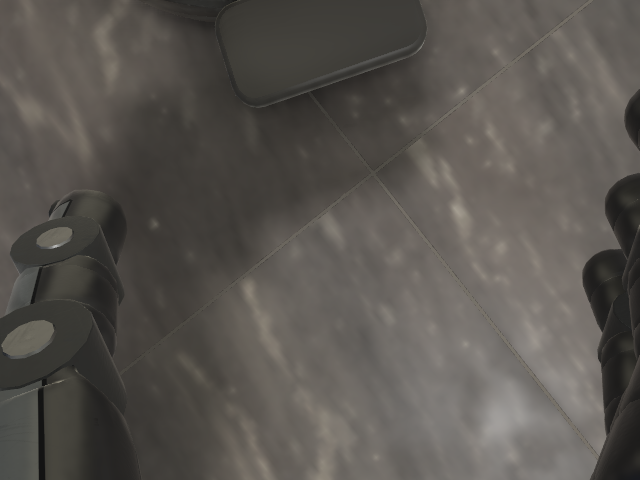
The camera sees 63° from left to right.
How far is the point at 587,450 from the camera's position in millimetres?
280

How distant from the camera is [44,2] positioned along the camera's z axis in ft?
0.98

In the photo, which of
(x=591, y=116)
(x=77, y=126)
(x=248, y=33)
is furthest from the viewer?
(x=77, y=126)

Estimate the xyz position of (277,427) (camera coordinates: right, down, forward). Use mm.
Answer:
(-24, 105, 295)

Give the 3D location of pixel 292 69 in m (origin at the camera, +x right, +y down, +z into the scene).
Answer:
(-0.013, -0.079, 0.243)

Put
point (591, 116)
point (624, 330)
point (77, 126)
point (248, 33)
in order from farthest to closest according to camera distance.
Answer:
point (77, 126)
point (591, 116)
point (248, 33)
point (624, 330)

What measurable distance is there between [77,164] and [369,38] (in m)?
0.18

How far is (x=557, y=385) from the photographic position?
0.919ft

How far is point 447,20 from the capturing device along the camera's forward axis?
27.9cm

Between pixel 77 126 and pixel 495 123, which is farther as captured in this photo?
pixel 77 126

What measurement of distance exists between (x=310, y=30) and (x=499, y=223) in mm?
139

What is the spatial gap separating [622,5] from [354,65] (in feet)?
0.49

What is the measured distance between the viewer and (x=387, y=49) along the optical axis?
9.42 inches

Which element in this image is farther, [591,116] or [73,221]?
[591,116]

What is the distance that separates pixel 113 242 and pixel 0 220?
0.22 meters

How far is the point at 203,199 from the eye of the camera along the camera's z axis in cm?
29.4

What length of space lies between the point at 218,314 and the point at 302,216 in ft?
0.24

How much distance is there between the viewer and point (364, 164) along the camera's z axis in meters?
0.29

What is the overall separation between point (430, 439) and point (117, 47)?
279 millimetres

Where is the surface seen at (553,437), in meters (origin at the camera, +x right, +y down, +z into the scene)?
(0.125, 0.106, 0.281)

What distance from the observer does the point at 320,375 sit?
0.957ft

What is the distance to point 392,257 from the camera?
28.6 centimetres

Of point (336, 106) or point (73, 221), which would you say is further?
point (336, 106)
